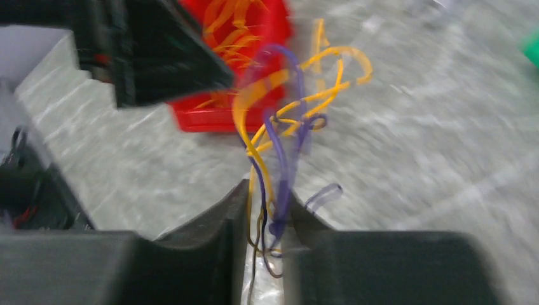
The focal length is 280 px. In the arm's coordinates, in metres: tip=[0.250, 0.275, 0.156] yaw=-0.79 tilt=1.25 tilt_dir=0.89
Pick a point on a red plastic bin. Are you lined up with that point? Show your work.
Red plastic bin: at (266, 21)
Going straight down, the gripper lands at: (315, 218)
Offset right in the picture ≈ -0.023 m
Offset up in the picture ≈ 0.187 m
Picture right, in the arm's axes = (cos(yaw), sin(yaw)) = (cos(-0.79), sin(-0.79)) = (0.704, -0.710)
Picture up, in the arm's axes = (-sin(yaw), cos(yaw)) = (0.710, 0.704)
Move = offset right * picture right + offset up * picture up = -0.023 * (0.704, -0.710) + 0.187 * (0.710, 0.704) = (0.117, 0.148) m
New position = tip + move = (0.250, 0.275) + (0.117, 0.148) = (0.367, 0.423) m
Length of the move = sqrt(0.117^2 + 0.148^2) = 0.189 m
Lined up (within 0.02 m)? 0.189 >= 0.02, so no
